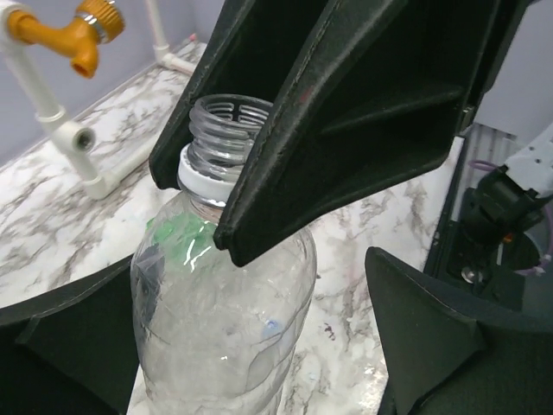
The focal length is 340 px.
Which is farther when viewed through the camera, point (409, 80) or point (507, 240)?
point (507, 240)

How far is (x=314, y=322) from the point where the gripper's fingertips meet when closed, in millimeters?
352

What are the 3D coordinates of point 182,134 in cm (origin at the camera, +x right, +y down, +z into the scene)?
(-2.7, -2.2, 9.6)

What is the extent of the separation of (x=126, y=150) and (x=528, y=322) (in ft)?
2.21

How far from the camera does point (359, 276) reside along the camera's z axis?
0.52 meters

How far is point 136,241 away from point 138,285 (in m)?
0.45

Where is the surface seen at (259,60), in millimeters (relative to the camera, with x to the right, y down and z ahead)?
(-6, -46, 102)

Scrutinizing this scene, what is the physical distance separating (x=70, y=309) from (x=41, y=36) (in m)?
0.34

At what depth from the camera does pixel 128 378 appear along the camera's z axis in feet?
0.38

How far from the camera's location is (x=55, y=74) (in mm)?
622

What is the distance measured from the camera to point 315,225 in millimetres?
566

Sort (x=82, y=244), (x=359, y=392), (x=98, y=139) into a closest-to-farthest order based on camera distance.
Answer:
(x=359, y=392), (x=82, y=244), (x=98, y=139)

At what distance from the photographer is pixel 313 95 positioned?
75 millimetres

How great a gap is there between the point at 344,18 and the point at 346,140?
0.03m

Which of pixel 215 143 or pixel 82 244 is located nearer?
pixel 215 143

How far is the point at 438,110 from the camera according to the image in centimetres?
10.2

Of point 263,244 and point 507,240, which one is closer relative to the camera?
point 263,244

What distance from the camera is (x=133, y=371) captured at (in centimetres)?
12.0

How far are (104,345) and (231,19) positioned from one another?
3.97 inches

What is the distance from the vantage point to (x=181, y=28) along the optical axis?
868 millimetres

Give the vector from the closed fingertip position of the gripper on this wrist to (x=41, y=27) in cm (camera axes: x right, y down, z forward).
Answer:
(-21.5, -19.1, 16.3)

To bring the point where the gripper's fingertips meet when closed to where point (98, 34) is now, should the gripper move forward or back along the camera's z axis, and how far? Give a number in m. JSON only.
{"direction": "forward", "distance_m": 0.169}

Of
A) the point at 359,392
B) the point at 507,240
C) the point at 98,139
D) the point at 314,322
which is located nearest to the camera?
the point at 359,392

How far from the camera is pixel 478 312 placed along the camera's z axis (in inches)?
3.06

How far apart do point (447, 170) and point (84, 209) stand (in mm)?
666

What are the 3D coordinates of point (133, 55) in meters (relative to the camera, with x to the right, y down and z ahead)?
(-0.332, -0.354, 0.762)

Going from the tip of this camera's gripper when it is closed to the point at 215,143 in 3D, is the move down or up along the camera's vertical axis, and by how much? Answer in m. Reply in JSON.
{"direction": "up", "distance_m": 0.036}
